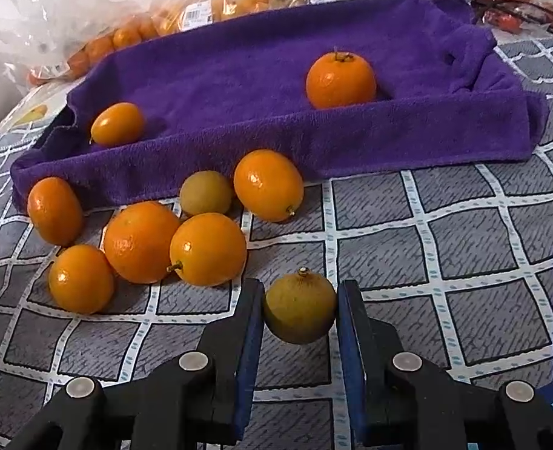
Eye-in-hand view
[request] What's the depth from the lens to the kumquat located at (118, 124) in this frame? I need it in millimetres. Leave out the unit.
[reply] 244
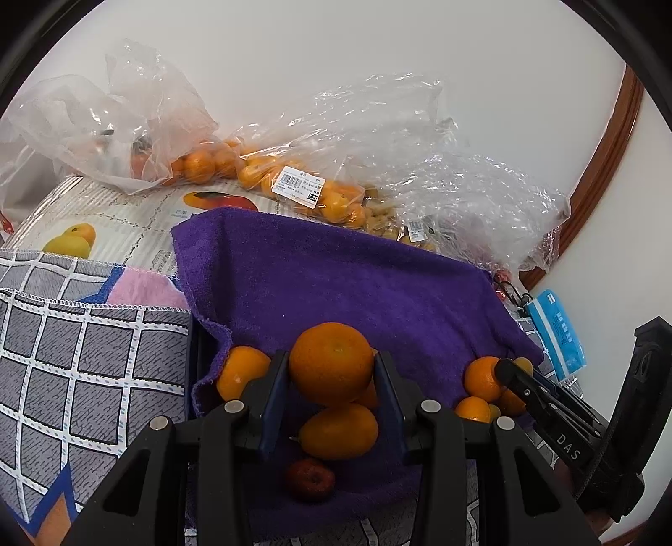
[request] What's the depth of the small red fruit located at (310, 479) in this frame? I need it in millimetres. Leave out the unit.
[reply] 96
